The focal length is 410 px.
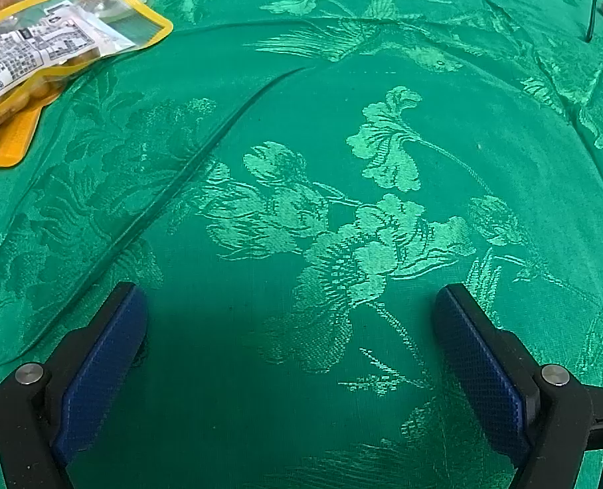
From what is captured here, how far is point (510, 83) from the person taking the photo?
0.17m

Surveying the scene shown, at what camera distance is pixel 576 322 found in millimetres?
116

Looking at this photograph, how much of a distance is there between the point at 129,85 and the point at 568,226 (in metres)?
0.20

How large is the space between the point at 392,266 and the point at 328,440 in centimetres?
5.6

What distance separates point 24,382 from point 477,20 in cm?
26.4

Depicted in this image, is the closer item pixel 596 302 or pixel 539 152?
pixel 596 302

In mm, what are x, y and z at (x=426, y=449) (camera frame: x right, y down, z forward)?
(34, 58, 100)

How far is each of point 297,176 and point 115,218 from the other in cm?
6.6

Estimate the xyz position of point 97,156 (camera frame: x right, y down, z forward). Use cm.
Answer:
(-8.1, -3.3, 14.5)

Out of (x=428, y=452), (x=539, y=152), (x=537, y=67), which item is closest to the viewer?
(x=428, y=452)

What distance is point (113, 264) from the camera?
12.4cm

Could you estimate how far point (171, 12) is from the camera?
0.647 feet

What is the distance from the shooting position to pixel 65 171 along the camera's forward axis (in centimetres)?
14.2

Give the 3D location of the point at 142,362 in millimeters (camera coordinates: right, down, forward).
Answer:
(-45, 36, 110)

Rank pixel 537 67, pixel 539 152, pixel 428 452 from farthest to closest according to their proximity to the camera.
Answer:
pixel 537 67 → pixel 539 152 → pixel 428 452

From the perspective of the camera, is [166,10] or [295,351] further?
[166,10]

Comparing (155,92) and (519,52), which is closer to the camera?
(155,92)

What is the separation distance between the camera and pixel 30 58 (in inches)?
5.66

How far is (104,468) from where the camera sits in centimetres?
9.4

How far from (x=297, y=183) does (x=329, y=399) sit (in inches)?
2.85

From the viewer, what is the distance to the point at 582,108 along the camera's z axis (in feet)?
0.54

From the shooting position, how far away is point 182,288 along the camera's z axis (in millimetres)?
121

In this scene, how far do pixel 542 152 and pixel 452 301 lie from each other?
94 millimetres
